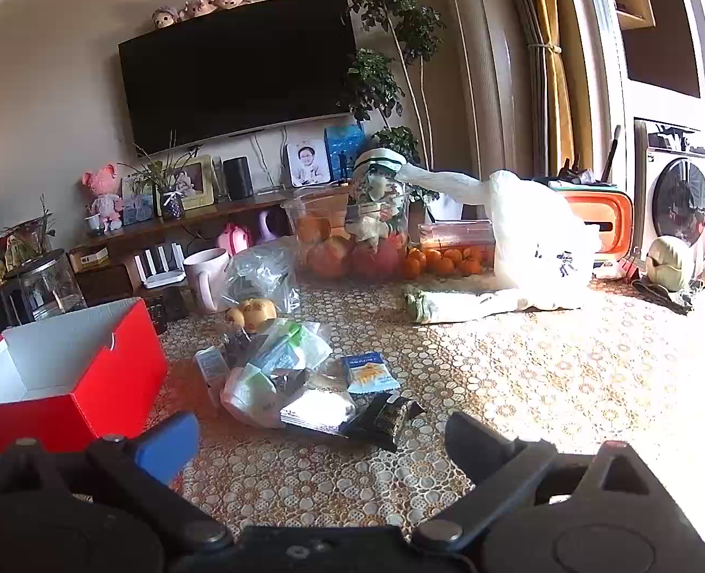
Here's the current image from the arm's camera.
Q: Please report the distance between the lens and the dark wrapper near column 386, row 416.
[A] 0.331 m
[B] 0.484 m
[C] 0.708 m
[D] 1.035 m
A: [A] 0.331 m
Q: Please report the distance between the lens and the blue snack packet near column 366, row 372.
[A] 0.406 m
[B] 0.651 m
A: [A] 0.406 m
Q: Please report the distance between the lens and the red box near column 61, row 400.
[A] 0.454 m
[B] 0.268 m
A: [B] 0.268 m
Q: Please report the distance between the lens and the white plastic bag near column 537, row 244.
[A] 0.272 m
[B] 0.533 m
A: [B] 0.533 m
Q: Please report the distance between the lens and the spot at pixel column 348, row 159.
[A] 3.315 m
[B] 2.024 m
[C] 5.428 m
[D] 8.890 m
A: [B] 2.024 m
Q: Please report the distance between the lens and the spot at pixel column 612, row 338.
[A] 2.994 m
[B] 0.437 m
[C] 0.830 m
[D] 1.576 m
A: [B] 0.437 m
